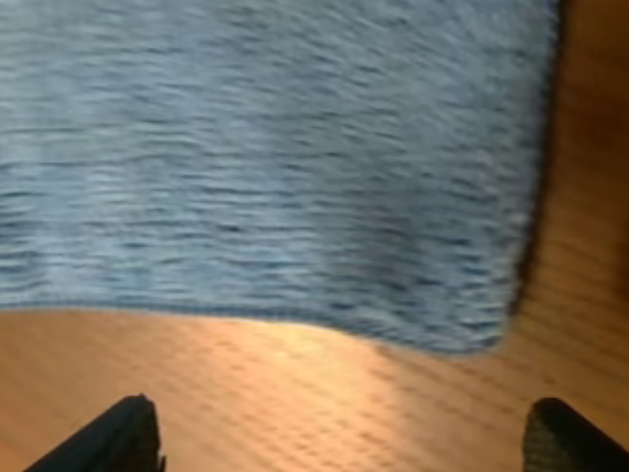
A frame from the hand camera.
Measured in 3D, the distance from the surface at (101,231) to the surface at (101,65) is 3.7 centimeters.
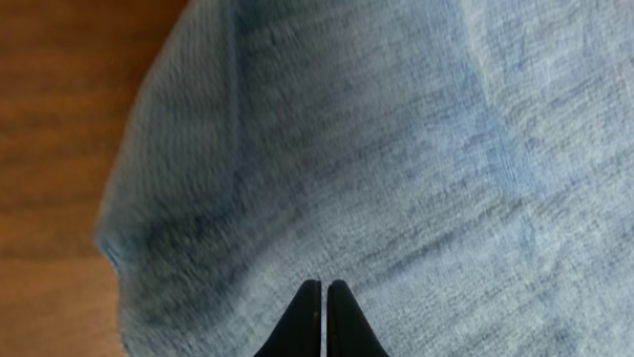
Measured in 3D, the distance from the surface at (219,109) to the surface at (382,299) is 9.4 centimeters.
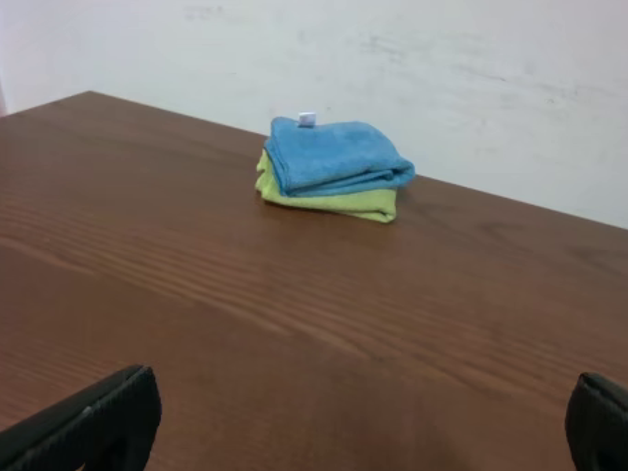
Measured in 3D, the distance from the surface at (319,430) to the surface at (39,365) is 17.6 centimeters.
